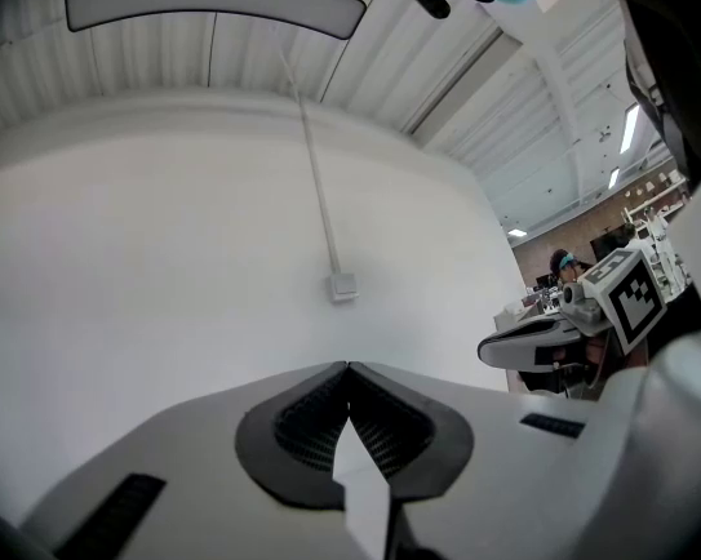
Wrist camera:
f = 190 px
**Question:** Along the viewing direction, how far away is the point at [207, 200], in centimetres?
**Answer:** Roughly 51.3 cm

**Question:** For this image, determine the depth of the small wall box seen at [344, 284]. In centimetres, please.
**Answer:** Roughly 59.2 cm

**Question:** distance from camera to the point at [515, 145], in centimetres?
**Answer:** Roughly 159.7 cm

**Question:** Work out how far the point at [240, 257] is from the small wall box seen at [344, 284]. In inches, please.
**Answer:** Roughly 12.5 in

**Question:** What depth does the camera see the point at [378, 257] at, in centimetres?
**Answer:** Roughly 75.5 cm

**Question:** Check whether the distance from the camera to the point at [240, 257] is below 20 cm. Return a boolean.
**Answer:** False

